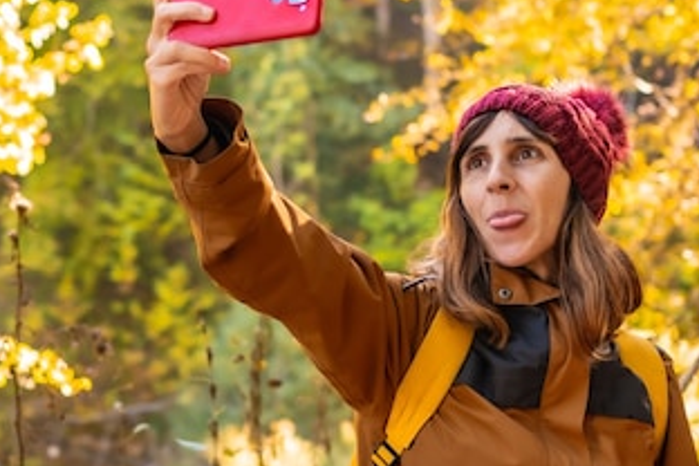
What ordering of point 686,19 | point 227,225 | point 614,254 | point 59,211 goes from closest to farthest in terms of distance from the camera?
point 227,225 < point 614,254 < point 686,19 < point 59,211

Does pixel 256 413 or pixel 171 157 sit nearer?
pixel 171 157

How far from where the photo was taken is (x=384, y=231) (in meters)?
19.9

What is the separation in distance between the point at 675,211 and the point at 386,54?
16.8 m

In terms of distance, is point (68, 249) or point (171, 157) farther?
point (68, 249)

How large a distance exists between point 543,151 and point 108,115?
18577 millimetres

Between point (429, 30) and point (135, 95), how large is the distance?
3806 mm

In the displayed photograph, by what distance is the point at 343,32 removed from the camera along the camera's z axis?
20552 mm

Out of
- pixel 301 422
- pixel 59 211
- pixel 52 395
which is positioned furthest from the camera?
pixel 59 211

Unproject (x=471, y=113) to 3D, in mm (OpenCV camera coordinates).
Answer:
(143, -141, 1902)

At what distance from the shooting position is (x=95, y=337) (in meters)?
3.03

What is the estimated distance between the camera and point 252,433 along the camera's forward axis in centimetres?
299

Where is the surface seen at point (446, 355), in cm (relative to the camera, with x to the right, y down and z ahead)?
(10, 13, 174)

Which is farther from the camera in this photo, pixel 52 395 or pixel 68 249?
pixel 68 249

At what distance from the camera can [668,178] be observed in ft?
18.0

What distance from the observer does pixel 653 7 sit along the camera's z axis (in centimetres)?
620

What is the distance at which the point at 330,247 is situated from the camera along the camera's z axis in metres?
1.67

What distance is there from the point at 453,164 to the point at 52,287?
724 inches

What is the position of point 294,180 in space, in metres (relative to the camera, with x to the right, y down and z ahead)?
(-0.67, -0.65, 19.71)

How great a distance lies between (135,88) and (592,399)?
734 inches

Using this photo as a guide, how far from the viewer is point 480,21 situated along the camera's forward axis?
693 centimetres

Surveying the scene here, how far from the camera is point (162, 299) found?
65.2 ft

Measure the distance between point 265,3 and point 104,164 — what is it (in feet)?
60.0
